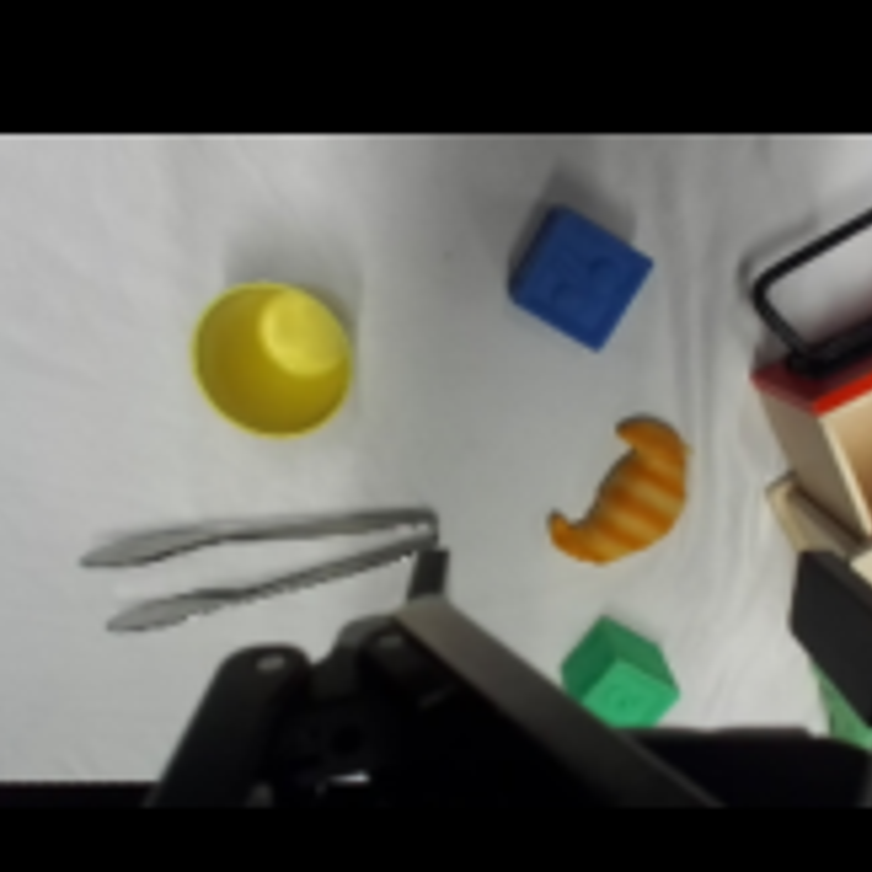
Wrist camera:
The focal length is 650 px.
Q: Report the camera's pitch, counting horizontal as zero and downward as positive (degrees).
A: around 72°
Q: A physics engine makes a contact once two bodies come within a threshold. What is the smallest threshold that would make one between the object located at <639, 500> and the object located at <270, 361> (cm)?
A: around 16.4 centimeters
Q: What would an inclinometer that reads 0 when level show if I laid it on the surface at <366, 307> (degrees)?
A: around 0°
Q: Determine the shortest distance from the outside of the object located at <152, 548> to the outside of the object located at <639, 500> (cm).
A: around 8.1 centimeters
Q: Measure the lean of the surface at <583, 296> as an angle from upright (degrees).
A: around 89°
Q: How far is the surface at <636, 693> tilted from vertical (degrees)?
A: around 88°
